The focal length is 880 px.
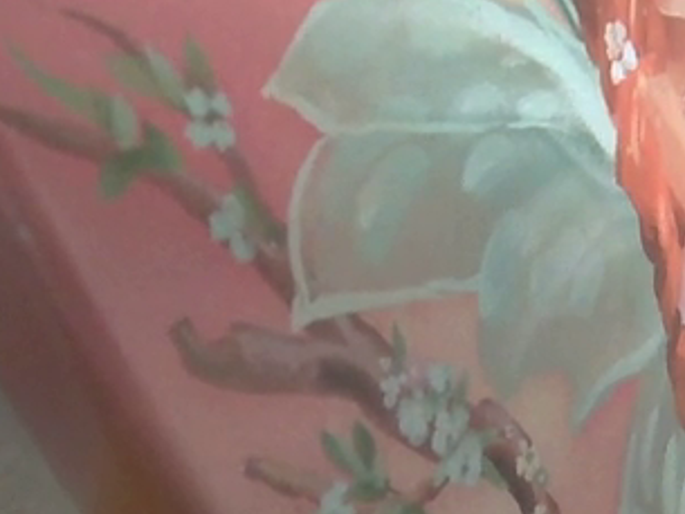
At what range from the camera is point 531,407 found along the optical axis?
7.1cm

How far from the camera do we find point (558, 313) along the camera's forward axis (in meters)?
0.07

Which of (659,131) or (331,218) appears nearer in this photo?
(331,218)

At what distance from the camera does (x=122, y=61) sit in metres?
0.05

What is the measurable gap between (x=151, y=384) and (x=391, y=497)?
2.0 centimetres

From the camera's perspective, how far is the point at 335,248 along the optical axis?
0.200 feet

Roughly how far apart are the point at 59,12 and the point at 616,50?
0.05 m

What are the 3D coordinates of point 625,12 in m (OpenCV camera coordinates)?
(0.028, -0.024, 0.087)

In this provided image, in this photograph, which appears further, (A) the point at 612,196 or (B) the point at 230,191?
(A) the point at 612,196

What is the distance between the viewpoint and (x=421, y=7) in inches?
2.72

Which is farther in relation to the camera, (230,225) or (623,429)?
(623,429)

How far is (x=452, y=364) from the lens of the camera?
66mm

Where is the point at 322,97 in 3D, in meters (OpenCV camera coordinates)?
(-0.001, -0.011, 0.062)

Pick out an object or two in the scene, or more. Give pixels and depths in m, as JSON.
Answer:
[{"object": "tin", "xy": [394, 257], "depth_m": 0.064}]

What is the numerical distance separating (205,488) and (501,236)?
32 mm

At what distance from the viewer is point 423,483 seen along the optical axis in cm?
6.3

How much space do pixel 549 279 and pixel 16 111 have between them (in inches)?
1.73

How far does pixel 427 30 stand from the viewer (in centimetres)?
6.9
